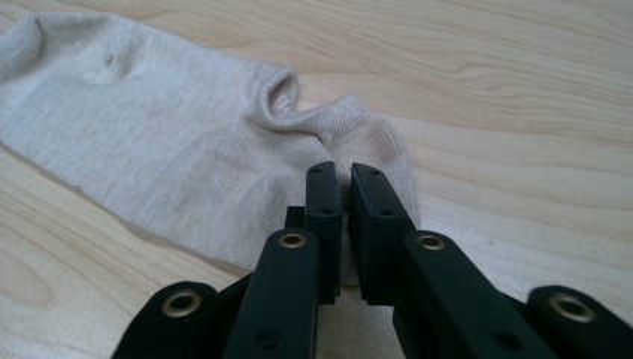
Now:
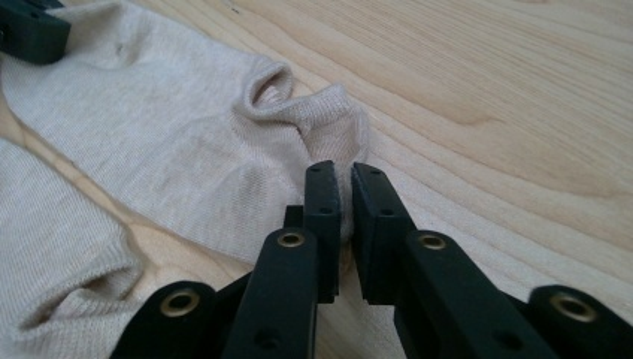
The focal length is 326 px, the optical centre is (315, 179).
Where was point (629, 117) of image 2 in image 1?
out of view
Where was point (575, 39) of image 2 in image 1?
out of view
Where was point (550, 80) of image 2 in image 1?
out of view
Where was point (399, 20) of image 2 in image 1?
out of view
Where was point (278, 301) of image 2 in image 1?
on the gripper
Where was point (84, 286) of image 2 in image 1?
out of view
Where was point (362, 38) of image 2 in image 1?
out of view
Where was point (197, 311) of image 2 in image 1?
on the gripper
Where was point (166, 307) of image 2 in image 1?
on the gripper
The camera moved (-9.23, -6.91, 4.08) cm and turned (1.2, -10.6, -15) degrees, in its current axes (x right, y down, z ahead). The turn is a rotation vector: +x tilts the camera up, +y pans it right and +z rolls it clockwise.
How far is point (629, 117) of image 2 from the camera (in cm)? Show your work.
In image 1: out of view, so can't triangulate
Depth by eye ≈ 13.4 cm
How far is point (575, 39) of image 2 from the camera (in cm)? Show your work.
In image 1: out of view, so can't triangulate
Depth by eye ≈ 15.9 cm
